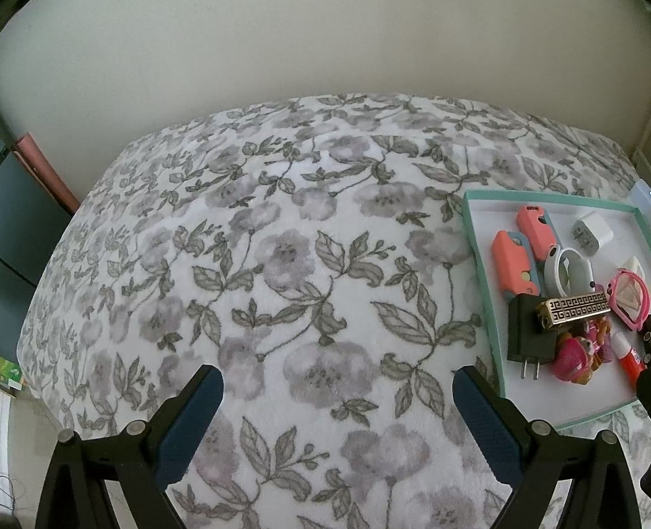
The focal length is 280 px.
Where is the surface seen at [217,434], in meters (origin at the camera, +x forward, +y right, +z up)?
(0.205, -0.098, -0.148)

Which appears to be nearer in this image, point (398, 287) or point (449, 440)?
point (449, 440)

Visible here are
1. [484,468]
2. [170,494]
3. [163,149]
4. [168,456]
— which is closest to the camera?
[168,456]

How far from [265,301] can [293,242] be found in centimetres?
7.1

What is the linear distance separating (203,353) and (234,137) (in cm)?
38.9

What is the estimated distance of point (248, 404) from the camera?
8.56 inches

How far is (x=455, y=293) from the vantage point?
23.4 cm

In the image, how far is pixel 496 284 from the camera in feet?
0.738

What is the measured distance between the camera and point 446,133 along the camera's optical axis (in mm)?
357

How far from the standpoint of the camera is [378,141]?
347 mm

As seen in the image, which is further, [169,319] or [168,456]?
[169,319]

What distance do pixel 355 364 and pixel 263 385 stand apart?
8.1cm

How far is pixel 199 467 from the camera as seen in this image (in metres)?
0.189

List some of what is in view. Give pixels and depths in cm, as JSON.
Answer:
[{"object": "floral blanket", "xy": [268, 271], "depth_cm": 28.6}, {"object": "teal-rimmed white tray", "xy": [469, 230], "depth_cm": 24.8}]

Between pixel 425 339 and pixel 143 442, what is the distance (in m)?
0.211

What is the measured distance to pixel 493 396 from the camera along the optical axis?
0.254 feet

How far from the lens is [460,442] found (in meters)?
0.167

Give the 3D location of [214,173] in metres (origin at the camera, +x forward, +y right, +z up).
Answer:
(0.414, -0.177, 0.147)
